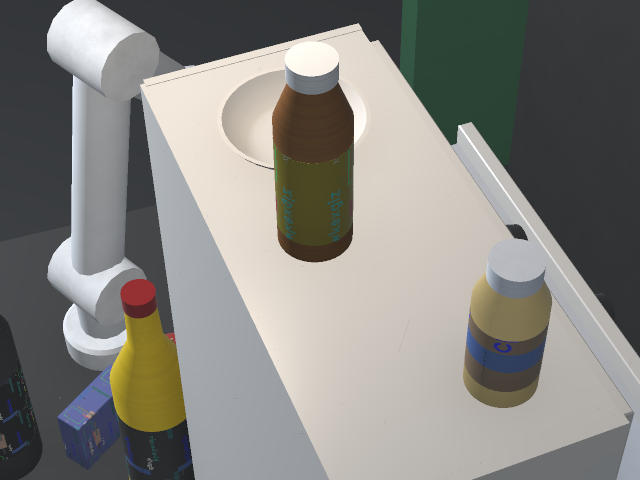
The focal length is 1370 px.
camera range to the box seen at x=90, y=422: 136 centimetres
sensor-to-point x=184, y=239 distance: 96 centimetres
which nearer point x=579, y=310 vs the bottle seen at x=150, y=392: point x=579, y=310
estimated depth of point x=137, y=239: 162 centimetres
